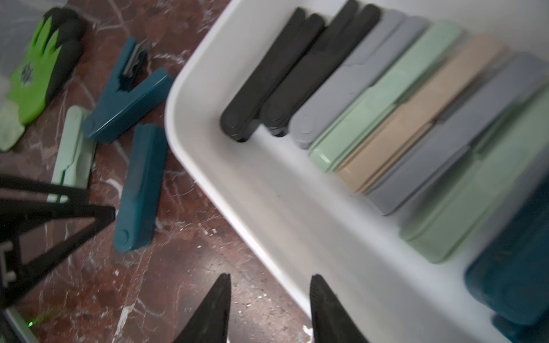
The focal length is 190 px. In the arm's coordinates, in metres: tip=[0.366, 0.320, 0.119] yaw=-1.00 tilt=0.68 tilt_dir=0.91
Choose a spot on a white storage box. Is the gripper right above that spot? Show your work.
White storage box: at (311, 229)
Going straight down, the gripper lands at: (283, 263)
Gap right in the picture ≈ 0.015 m
Gap up in the picture ≈ 0.014 m
Picture right, in the arm's axes = (cos(yaw), sin(yaw)) = (cos(-1.00), sin(-1.00)) = (0.540, -0.841)
Picture up, in the arm's axes = (-sin(yaw), cos(yaw)) = (0.841, 0.540)
Move = gap right × picture right + gap up × picture up = 0.015 × (0.540, -0.841) + 0.014 × (0.841, 0.540) = (0.020, -0.005) m
New position = tip + move = (0.366, 0.320) + (0.020, -0.005) = (0.386, 0.315) m
Length of the move = √(0.020² + (-0.005)²) = 0.021 m
Lined up (within 0.02 m)? 0.021 ≥ 0.02, so no
